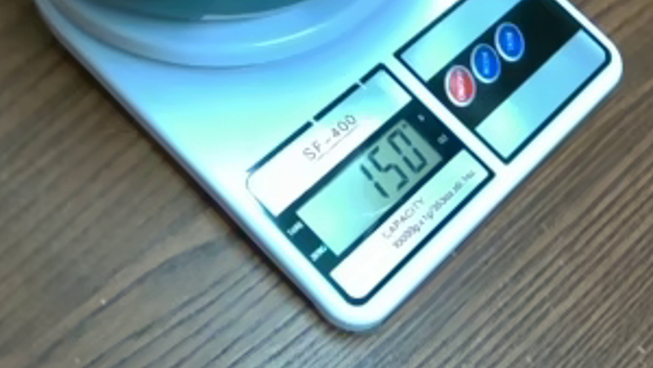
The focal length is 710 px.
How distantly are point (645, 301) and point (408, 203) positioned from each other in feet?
0.293

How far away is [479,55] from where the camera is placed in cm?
25.5

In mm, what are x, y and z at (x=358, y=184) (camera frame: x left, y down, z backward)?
(-10, 0, -231)

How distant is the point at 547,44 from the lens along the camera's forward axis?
0.260 meters

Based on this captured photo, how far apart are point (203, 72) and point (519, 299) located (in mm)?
131

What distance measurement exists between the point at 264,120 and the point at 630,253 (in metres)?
0.136

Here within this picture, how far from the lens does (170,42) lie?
0.229 meters

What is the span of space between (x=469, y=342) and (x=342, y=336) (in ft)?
0.135

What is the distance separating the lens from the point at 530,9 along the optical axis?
0.265 metres

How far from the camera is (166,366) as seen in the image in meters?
0.221

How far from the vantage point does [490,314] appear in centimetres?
23.3

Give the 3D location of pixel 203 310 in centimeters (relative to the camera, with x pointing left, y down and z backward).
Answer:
(3.9, 4.0, -22.9)

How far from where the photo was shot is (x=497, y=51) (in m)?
0.256

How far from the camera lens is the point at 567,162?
0.259 m

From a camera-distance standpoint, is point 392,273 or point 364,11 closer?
point 392,273

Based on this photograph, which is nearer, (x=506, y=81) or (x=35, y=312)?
(x=35, y=312)

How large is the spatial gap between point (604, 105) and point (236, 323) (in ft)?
0.532

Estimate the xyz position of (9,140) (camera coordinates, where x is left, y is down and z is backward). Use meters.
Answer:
(0.111, -0.015, -0.252)

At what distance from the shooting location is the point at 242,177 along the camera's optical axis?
0.227m

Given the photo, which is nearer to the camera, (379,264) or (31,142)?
(379,264)

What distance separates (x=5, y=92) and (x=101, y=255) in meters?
0.075
